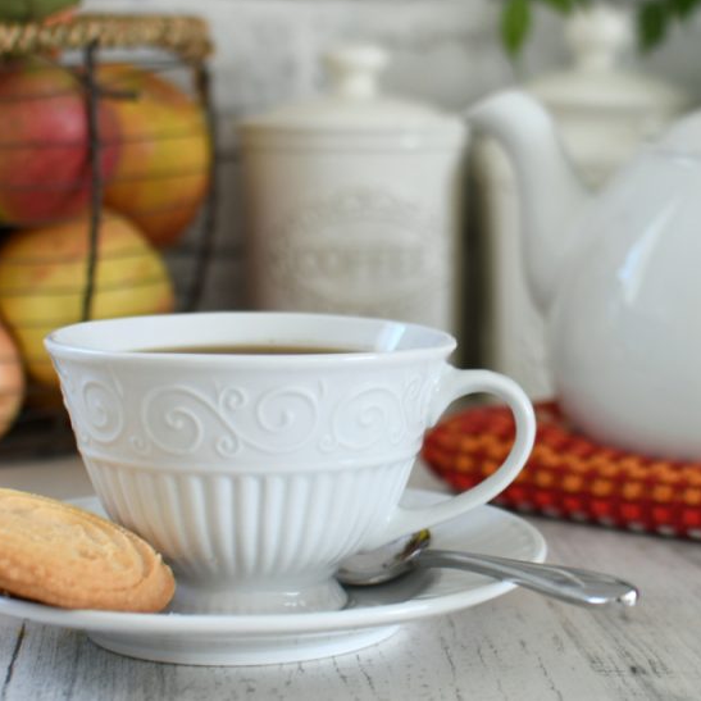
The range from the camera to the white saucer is 21.4 inches.
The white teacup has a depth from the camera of 22.3 inches.
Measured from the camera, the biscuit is 21.4 inches away.
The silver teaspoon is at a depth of 23.3 inches.
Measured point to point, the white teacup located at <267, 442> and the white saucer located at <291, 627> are 1.9 inches apart.
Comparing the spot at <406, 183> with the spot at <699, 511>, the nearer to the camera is the spot at <699, 511>.
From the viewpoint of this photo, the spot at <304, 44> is 38.8 inches away.
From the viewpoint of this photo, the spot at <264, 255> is 35.9 inches away.
